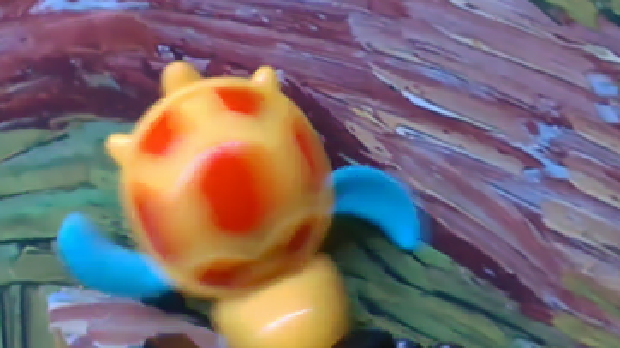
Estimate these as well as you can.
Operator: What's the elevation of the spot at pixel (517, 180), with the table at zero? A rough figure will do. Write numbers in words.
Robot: Zero millimetres.
